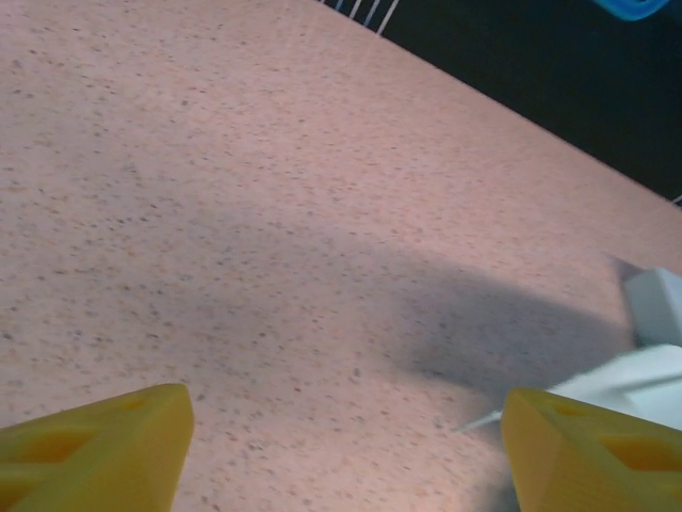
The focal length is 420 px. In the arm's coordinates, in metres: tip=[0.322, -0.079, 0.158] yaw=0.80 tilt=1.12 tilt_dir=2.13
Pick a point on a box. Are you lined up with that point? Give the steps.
Box: pixel (650, 373)
Spot straight below the gripper: (215, 473)
Offset right in the image ≈ 0.165 m
Offset up in the image ≈ 0.038 m
Image right, in the arm's axes = (cos(yaw), sin(yaw)) = (cos(0.80), sin(0.80)) = (0.697, 0.717)
Image up, in the arm's axes = (-sin(yaw), cos(yaw)) = (-0.717, 0.697)
Move = offset right × image right + offset up × image up = 0.165 × (0.697, 0.717) + 0.038 × (-0.717, 0.697) = (0.088, 0.145) m
Goal = tip + move = (0.322, -0.079) + (0.088, 0.145) = (0.410, 0.066) m
Length of the move = √(0.088² + 0.145²) = 0.170 m
Lined up (within 0.02 m)? 0.170 ≥ 0.02, so no
